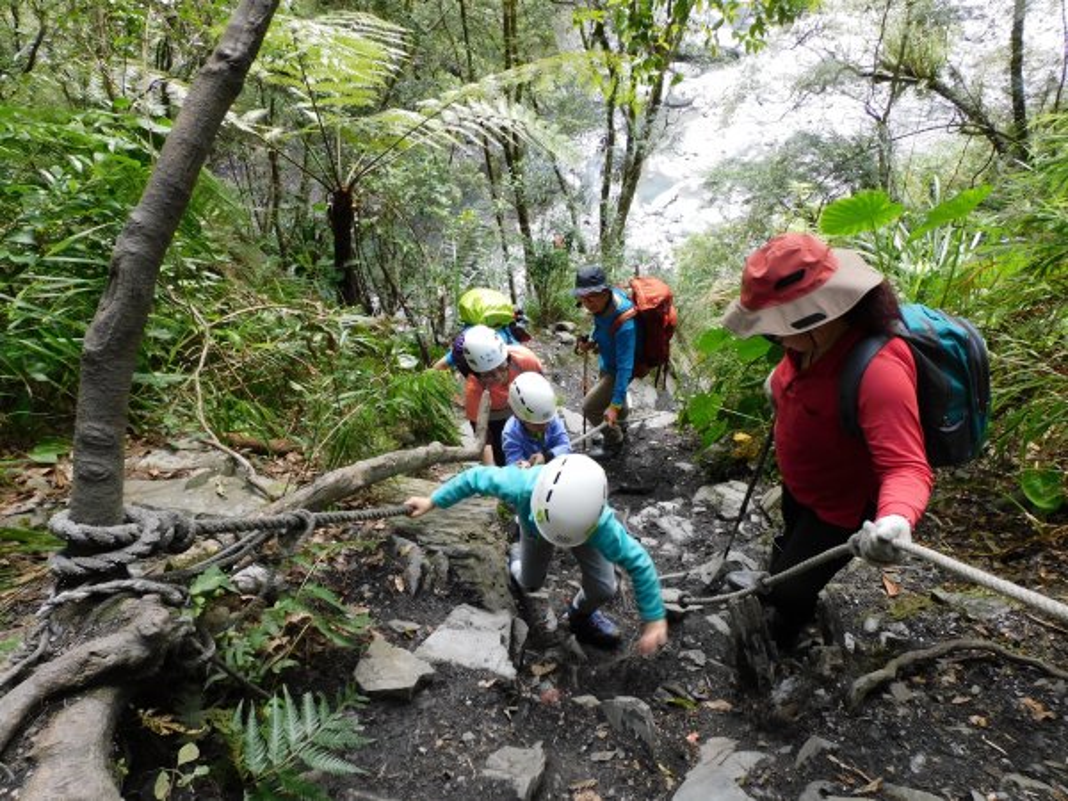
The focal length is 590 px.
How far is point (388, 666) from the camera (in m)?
2.127
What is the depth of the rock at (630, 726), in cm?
237.7
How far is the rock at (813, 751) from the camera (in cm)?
217.2
